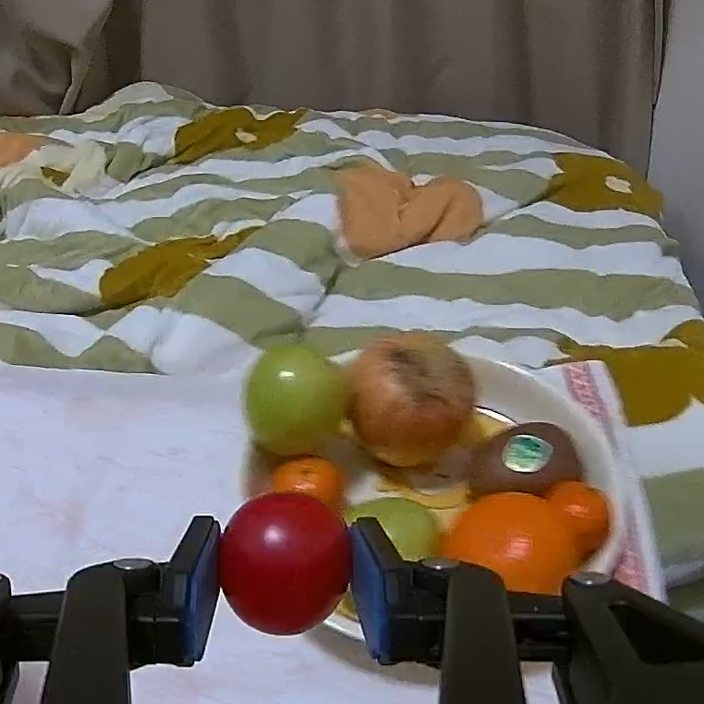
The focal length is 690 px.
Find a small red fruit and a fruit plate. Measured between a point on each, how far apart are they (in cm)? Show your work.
Small red fruit: at (285, 576), depth ≈ 12.9 cm
Fruit plate: at (565, 402), depth ≈ 36.8 cm
Difference in the image plane ≈ 16.2 cm
Depth difference = 36.8 - 12.9 = 23.9 cm
Total distance = √(difference in the image plane² + depth difference²) = √(16.2² + 23.9²) = 28.9 cm
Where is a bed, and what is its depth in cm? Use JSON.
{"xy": [63, 286], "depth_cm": 85.7}
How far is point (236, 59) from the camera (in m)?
1.412
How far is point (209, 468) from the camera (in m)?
0.391
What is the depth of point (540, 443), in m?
0.326
